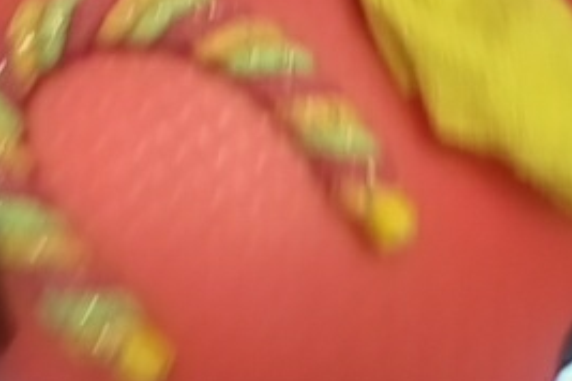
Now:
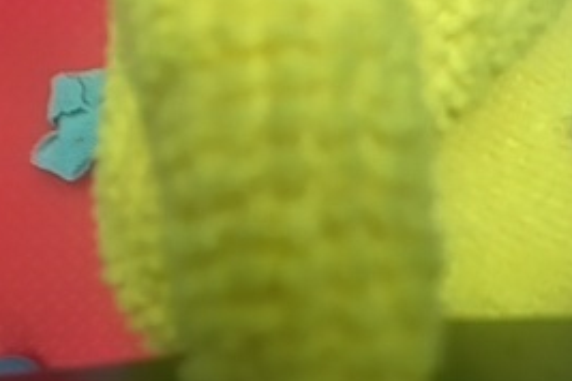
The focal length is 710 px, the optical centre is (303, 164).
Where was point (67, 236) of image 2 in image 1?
out of view
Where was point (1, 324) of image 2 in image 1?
out of view
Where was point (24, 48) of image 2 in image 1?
out of view
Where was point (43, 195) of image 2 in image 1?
out of view
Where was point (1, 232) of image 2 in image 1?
out of view
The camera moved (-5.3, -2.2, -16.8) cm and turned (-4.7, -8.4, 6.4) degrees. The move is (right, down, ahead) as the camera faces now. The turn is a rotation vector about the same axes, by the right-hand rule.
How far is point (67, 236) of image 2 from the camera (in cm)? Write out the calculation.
In image 1: out of view, so can't triangulate
Estimated depth ≈ 37.2 cm
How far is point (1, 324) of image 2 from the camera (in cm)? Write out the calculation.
In image 1: out of view, so can't triangulate
Estimated depth ≈ 36.9 cm
